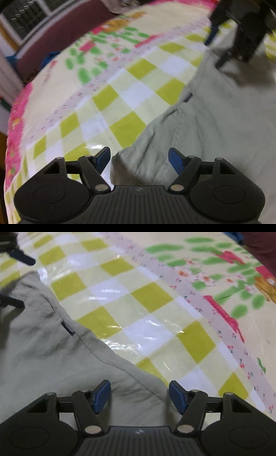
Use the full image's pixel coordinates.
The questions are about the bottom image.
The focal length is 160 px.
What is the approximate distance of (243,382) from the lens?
22.0 centimetres

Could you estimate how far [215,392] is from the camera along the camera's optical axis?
20.4 centimetres

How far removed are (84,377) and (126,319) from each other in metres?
0.113

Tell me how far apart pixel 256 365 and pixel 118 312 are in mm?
275

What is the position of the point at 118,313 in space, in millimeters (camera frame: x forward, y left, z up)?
(237, 30, 47)

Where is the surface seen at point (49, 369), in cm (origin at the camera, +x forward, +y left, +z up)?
(15.7, 10.0, -2.8)

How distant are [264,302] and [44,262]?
1.890ft

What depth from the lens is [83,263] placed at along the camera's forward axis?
0.285 meters

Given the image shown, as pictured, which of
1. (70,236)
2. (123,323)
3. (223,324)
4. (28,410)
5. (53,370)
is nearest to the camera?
(28,410)

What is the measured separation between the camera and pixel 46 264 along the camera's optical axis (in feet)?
0.849

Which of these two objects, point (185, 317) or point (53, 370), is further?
point (185, 317)

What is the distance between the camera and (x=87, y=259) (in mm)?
292

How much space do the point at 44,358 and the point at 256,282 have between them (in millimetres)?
611

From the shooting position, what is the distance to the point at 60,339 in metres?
0.171

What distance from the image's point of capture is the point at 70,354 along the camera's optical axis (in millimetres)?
168

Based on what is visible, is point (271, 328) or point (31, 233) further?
point (31, 233)

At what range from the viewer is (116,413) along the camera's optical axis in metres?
0.150

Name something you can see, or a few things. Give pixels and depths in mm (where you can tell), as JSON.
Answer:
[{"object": "pants", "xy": [35, 342], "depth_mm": 164}, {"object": "clear plastic sheet", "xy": [119, 293]}]
